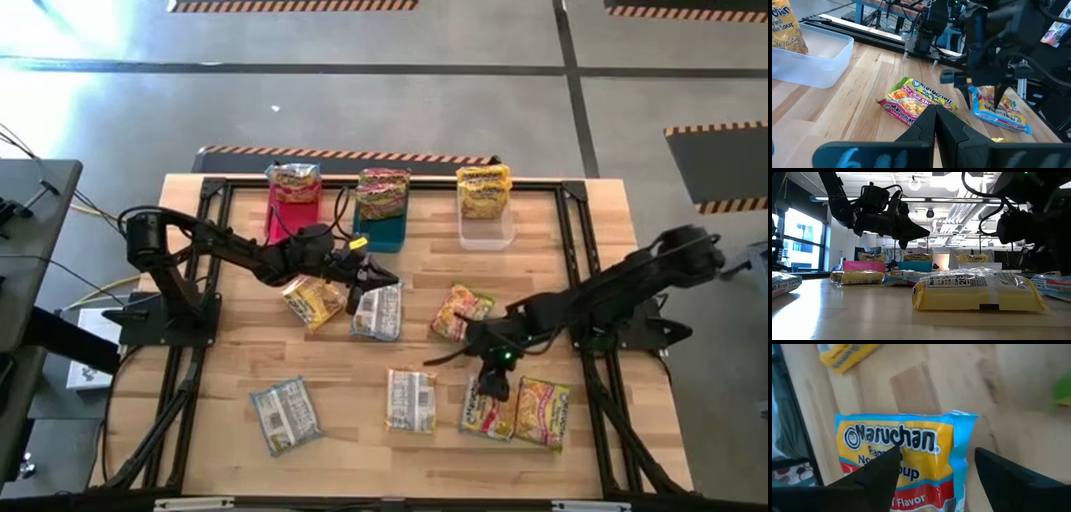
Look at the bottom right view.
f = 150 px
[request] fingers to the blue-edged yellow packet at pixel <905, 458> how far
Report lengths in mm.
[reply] 24
